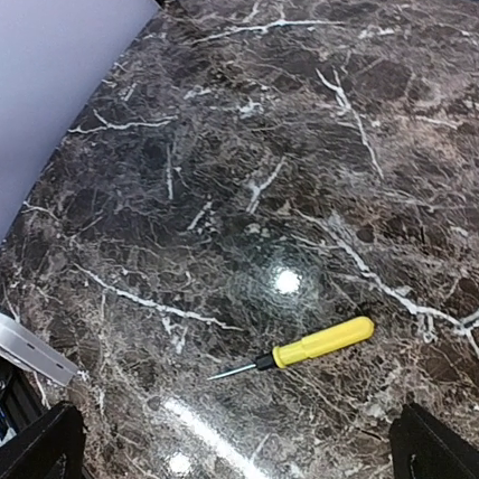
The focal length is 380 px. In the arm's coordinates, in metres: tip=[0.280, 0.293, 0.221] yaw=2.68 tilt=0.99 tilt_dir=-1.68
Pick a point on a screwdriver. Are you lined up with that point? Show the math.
Screwdriver: at (356, 329)
Where the gripper would land if it went straight down: (367, 411)
Gap right in the image ≈ -0.002 m
Gap up in the image ≈ 0.064 m
Image right, in the arm's axes = (cos(yaw), sin(yaw)) = (cos(2.68), sin(2.68)) = (-0.895, 0.445)
Image up, in the arm's axes = (-sin(yaw), cos(yaw)) = (-0.445, -0.895)
Move = gap right × image right + gap up × image up = -0.002 × (-0.895, 0.445) + 0.064 × (-0.445, -0.895) = (-0.027, -0.058) m
New position = tip + move = (0.280, 0.293) + (-0.027, -0.058) = (0.253, 0.235) m
Distance to move = √((-0.027)² + (-0.058)²) = 0.064 m
Lined up (within 0.02 m)? 0.064 ≥ 0.02, so no
